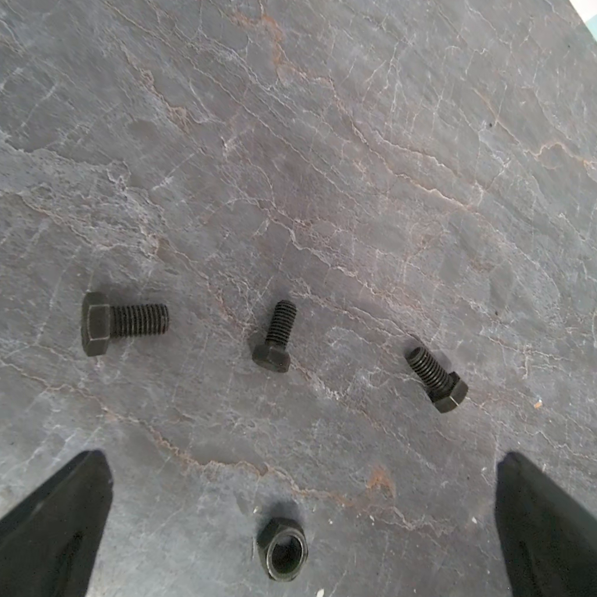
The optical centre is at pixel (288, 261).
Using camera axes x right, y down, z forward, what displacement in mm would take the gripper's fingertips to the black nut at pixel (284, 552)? (-6, 83, 93)
